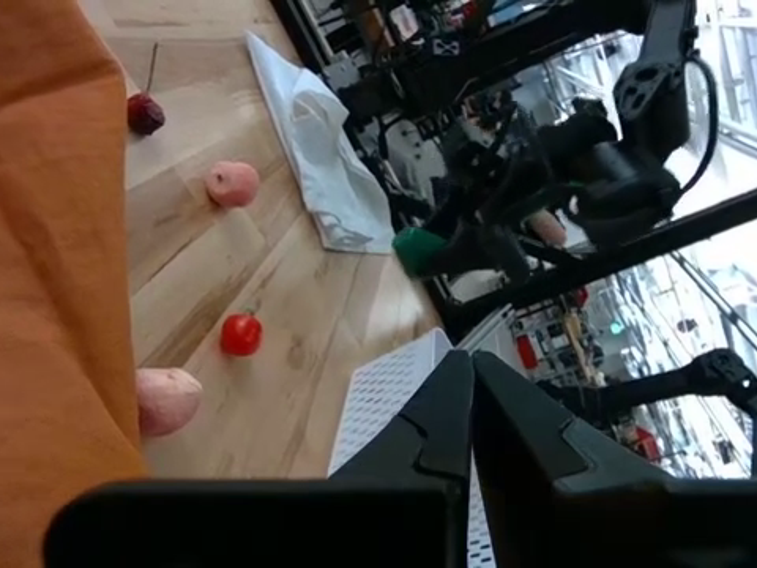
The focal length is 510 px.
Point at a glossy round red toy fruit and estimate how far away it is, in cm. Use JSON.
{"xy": [242, 325], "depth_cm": 30.4}
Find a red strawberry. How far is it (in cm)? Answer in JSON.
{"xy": [147, 119], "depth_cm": 29.1}
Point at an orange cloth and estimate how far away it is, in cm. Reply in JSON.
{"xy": [30, 409], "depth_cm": 15.6}
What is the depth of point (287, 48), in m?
0.612
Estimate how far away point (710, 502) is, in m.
0.034
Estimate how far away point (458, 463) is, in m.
0.060
